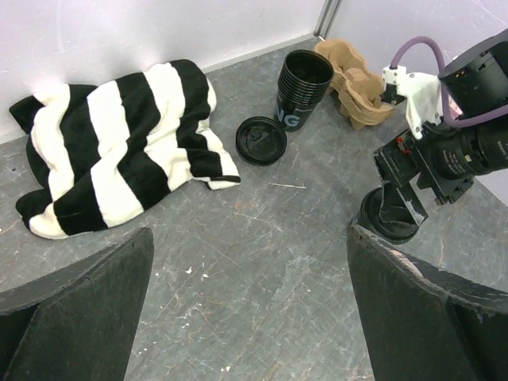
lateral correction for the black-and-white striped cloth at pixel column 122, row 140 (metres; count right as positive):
-0.198
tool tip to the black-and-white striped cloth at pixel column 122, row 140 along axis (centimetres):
31.8
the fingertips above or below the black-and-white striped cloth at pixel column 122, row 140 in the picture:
below
